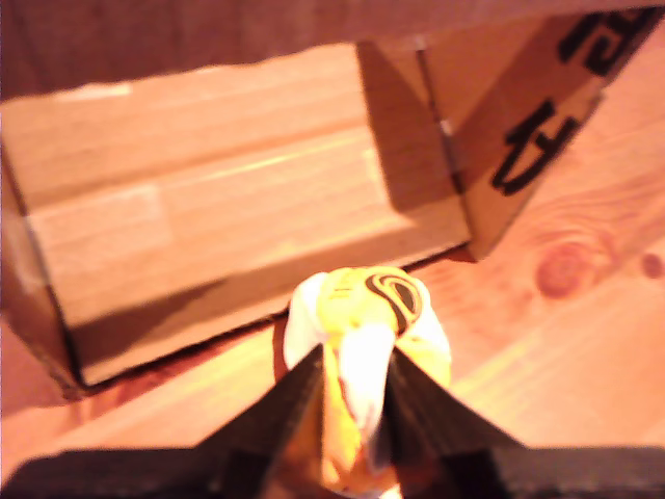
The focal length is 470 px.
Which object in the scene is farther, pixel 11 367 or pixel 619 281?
pixel 619 281

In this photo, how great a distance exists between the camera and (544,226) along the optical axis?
0.639 feet

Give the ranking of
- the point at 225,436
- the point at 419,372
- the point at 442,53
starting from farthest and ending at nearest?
the point at 442,53 > the point at 419,372 > the point at 225,436

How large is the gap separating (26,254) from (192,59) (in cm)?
8.0

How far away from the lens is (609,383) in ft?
0.527

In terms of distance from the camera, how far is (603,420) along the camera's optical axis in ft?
0.502

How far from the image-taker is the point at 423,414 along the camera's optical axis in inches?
3.44

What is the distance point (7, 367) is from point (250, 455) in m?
0.110

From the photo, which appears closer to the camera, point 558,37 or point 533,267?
point 558,37

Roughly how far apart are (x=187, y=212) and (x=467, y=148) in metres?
0.096

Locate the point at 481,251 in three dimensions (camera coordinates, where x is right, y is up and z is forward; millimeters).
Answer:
(54, 1, 175)

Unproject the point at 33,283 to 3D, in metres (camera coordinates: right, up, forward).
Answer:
(-0.072, -0.007, 0.112)

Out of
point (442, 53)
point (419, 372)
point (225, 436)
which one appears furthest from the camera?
point (442, 53)

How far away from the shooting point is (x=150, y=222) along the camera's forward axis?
13.4 centimetres

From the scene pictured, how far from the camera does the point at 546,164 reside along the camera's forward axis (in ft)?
0.453

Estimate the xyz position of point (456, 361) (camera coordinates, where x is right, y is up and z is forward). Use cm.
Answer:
(4.0, -3.6, 15.6)

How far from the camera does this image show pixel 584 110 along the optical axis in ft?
0.402

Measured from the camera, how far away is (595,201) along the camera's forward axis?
20.7cm

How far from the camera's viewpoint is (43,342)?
0.108 metres

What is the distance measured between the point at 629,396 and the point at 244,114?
0.516 ft

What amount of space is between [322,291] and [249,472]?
0.065m

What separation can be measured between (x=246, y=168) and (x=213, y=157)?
0.41 inches

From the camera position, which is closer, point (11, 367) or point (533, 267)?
point (11, 367)
